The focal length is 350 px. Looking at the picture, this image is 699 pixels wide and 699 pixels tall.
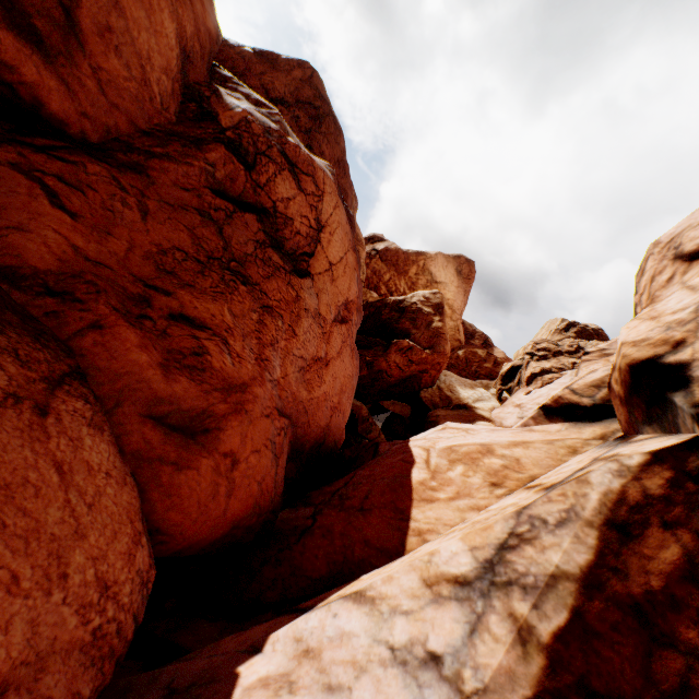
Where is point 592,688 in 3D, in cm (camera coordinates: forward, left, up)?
(371, -258, -360)

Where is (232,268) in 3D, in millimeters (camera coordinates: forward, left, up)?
(10000, 3359, 2328)

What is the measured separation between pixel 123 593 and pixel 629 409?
9275 mm

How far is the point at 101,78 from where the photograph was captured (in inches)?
357

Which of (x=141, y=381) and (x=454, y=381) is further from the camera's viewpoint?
(x=454, y=381)

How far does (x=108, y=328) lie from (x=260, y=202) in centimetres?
867

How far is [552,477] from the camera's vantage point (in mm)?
6719

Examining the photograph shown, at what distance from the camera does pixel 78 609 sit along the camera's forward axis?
4.28m

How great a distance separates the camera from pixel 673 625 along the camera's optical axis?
3.94 meters

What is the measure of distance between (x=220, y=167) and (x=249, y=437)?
9611 millimetres

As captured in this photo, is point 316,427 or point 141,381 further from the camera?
point 316,427

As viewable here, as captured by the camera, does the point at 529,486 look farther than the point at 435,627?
Yes

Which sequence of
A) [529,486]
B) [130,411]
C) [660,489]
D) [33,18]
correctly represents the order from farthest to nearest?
[33,18] > [529,486] > [130,411] > [660,489]

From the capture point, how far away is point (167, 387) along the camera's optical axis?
6508mm

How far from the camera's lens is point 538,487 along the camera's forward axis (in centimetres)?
643

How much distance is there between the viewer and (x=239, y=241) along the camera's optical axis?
1116 cm

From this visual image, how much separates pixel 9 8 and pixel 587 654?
48.7ft

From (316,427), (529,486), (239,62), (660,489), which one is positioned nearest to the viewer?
(660,489)

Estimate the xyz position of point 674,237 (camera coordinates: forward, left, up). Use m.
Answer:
(10.06, -9.35, 3.22)

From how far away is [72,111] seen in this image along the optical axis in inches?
333

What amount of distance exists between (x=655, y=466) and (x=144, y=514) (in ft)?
26.5

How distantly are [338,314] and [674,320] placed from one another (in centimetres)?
1155

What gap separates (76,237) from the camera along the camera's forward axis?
693cm
